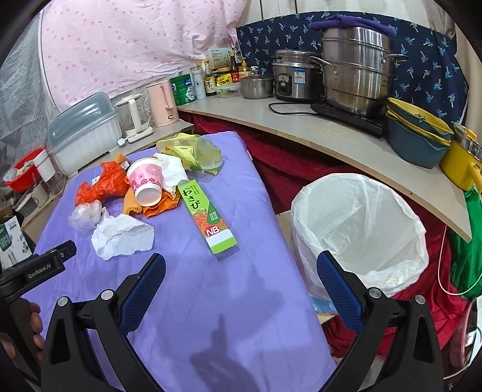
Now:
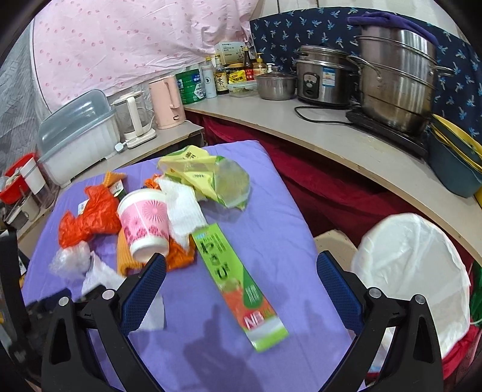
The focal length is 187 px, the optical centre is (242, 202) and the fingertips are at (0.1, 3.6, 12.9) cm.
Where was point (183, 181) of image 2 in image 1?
[174, 155]
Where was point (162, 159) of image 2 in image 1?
[159, 141]
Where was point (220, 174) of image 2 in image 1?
[198, 147]
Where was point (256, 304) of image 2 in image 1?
[215, 221]
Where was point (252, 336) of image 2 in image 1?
[210, 241]
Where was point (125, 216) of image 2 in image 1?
[133, 174]
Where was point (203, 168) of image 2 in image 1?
[187, 143]
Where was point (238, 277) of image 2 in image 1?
[205, 207]
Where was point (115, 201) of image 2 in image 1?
[124, 172]
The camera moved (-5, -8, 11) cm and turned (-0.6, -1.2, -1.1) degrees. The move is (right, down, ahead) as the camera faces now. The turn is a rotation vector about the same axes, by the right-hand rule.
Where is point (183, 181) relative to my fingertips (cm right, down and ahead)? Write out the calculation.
Same point in image 1: (174, 155)
Lens distortion: too large to triangulate
Depth ≈ 27.2 cm
Right of the camera ≈ -8.8 cm
Down from the camera ≈ -3.1 cm
Offset = (right, down, depth) - fingertips = (-8.8, -3.1, 27.2) - (0.1, 3.6, 12.9) = (-8.9, -6.7, 14.3) cm
Is that point where the fingertips would close? no
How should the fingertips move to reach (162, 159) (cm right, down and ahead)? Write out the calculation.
Same point in image 1: (159, 141)
Lens distortion: too large to triangulate
Depth ≈ 28.4 cm
Right of the camera ≈ -13.2 cm
Down from the camera ≈ -7.1 cm
Offset = (right, down, depth) - fingertips = (-13.2, -7.1, 28.4) - (0.1, 3.6, 12.9) = (-13.3, -10.7, 15.5) cm
Is that point where the fingertips would close? no
